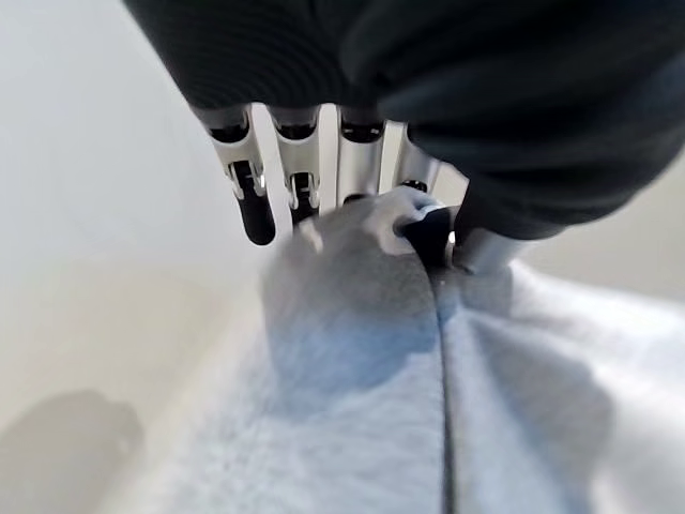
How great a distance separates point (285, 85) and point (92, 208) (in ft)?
0.50

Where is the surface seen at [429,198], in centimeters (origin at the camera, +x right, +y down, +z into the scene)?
(2.2, -2.1, 9.3)

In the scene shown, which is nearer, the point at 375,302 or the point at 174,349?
the point at 375,302

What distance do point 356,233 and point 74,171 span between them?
0.500 ft

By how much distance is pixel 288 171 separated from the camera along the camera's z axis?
0.15 meters

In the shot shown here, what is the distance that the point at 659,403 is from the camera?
7.6 cm

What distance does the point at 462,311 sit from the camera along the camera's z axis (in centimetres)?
8.1

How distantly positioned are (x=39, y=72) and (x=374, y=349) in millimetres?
202

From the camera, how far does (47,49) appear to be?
0.16 m

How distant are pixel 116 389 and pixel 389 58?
20.0 centimetres

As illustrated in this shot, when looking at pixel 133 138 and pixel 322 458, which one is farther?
pixel 133 138

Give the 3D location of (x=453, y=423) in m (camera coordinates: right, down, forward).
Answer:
(0.020, 0.028, 0.064)

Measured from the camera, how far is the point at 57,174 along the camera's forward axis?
0.15 m

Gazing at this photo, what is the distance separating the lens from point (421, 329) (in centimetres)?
7.4

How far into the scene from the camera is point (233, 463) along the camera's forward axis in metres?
0.07

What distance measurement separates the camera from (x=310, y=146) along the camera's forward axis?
13.9 cm

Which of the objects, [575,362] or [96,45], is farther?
[96,45]
